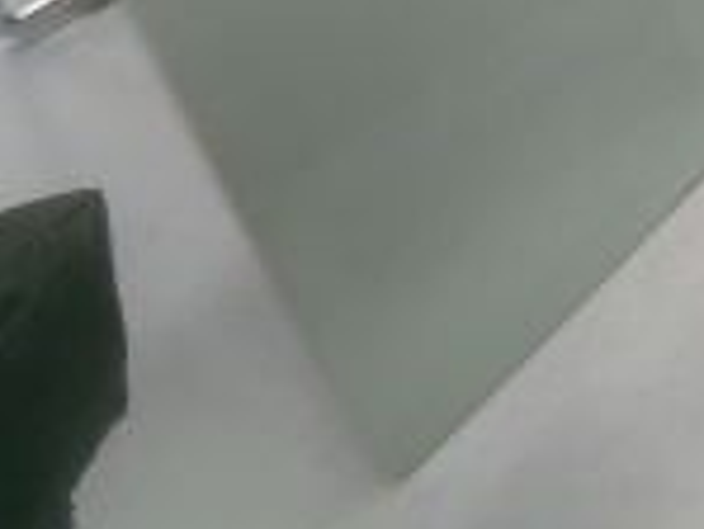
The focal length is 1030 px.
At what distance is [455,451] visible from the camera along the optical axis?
0.187 metres

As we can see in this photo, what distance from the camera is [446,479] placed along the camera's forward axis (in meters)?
0.184

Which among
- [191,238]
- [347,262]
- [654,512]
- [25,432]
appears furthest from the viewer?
[191,238]

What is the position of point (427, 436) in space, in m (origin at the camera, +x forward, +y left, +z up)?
(0.184, -0.014, -0.030)

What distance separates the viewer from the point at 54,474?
0.083m

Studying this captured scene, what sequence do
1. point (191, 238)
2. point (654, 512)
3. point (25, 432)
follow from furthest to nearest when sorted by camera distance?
point (191, 238) > point (654, 512) > point (25, 432)

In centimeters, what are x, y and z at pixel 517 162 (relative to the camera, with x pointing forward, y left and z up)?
(17.2, -2.8, 1.7)

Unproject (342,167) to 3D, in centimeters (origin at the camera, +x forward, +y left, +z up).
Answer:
(14.9, 0.1, 1.4)

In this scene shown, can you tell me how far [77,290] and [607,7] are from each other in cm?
11.9

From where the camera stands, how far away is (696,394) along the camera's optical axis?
0.188 m

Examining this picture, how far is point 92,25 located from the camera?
0.814 ft

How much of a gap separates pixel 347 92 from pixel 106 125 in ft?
0.333

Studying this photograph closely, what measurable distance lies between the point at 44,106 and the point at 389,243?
0.110 m

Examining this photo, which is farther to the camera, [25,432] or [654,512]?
[654,512]

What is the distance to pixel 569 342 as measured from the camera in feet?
0.644

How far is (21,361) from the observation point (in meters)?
0.078

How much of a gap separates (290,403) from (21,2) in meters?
0.128

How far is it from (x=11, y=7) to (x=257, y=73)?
144mm

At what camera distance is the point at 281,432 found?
191mm

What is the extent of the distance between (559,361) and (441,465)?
30 mm

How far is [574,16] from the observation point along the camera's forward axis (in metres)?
0.169

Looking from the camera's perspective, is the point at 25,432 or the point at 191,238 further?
the point at 191,238
